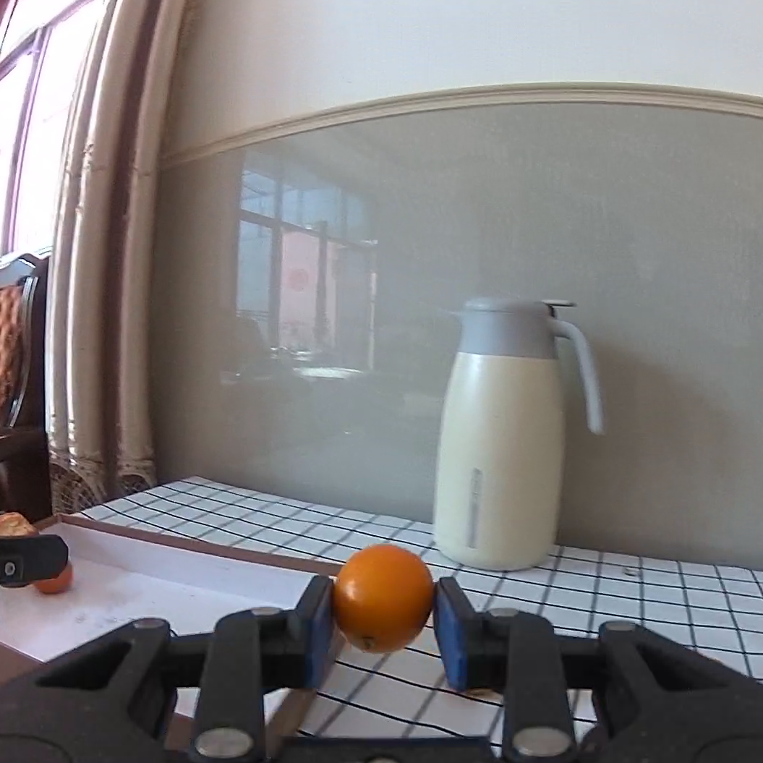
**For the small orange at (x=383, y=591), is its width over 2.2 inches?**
No

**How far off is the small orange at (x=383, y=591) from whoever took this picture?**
5.2 inches

